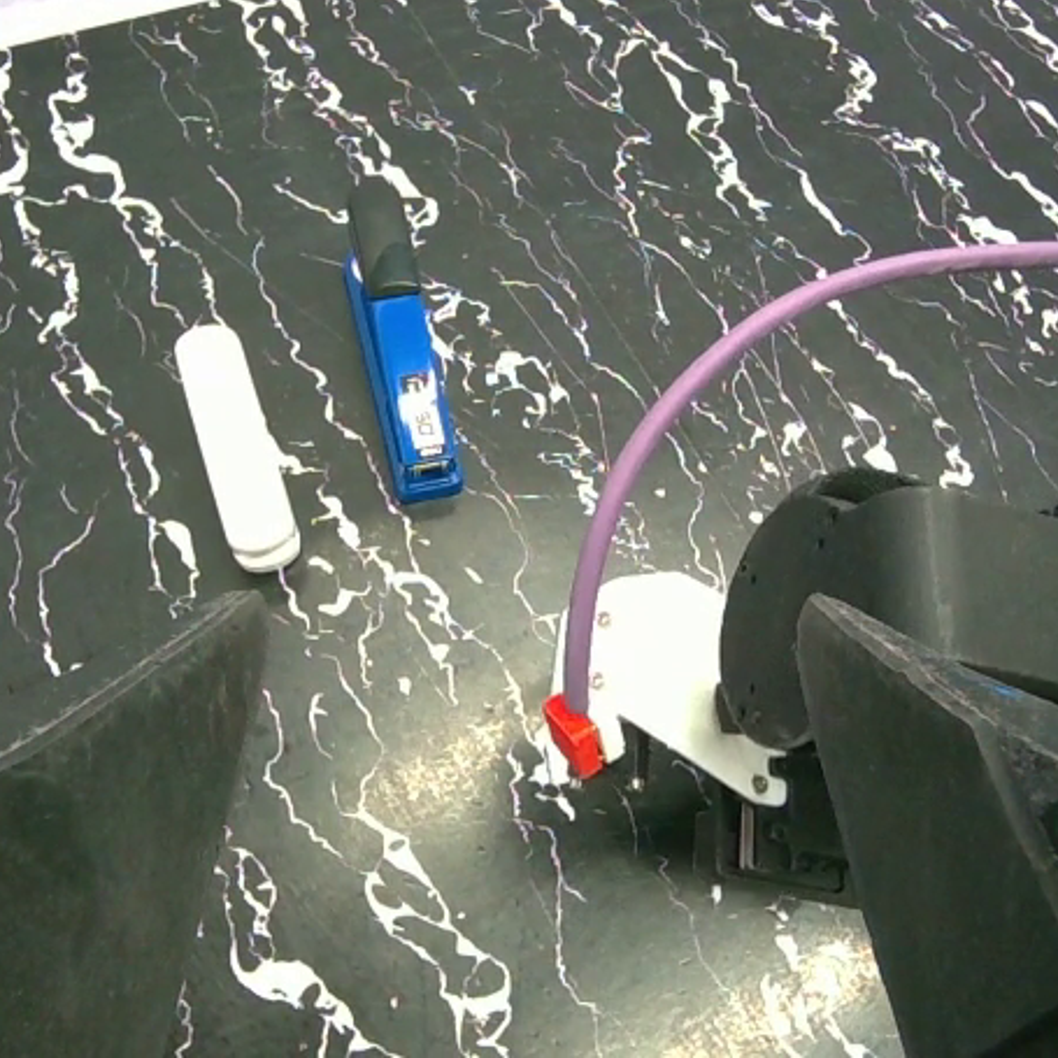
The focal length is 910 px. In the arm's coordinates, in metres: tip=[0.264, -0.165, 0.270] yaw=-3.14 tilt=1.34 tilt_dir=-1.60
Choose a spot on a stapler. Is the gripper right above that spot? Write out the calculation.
Stapler: at (401, 370)
Going straight down, the gripper lands at: (453, 828)
Offset right in the image ≈ -0.035 m
Offset up in the image ≈ 0.192 m
Image right, in the arm's axes = (cos(yaw), sin(yaw)) = (cos(-3.14), sin(-3.14)) = (-1.000, -0.002)
Image up, in the arm's axes = (-sin(yaw), cos(yaw)) = (0.002, -1.000)
Move = offset right * image right + offset up * image up = -0.035 * (-1.000, -0.002) + 0.192 * (0.002, -1.000) = (0.035, -0.192) m
Goal = tip + move = (0.264, -0.165) + (0.035, -0.192) = (0.299, -0.357) m
Distance to move = sqrt(0.035^2 + (-0.192)^2) = 0.195 m
Lined up (within 0.02 m)? 0.195 >= 0.02, so no
